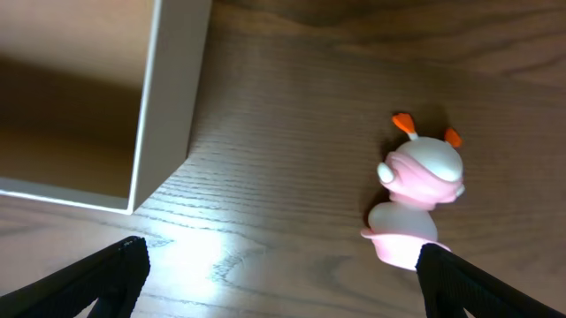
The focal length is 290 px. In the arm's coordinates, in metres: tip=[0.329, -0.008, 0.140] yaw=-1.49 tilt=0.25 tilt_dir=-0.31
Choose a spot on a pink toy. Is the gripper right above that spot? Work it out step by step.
Pink toy: pixel (416, 190)
Spot straight below the gripper: (263, 164)
Error right in the image: about 0.112 m
Error up in the image: about -0.012 m
Image right, in the arm's axes = (cos(yaw), sin(yaw)) = (cos(-1.49), sin(-1.49)) = (0.081, -0.997)
Image up, in the arm's axes = (-sin(yaw), cos(yaw)) = (0.997, 0.081)
Move = error right * image right + error up * image up = 0.112 * (0.081, -0.997) + (-0.012) * (0.997, 0.081) = (-0.003, -0.113) m
Goal = tip + move = (0.329, -0.008) + (-0.003, -0.113) = (0.326, -0.121) m
Distance to move = sqrt((-0.003)^2 + (-0.113)^2) = 0.113 m
Lined up (within 0.02 m)? 0.113 >= 0.02, so no
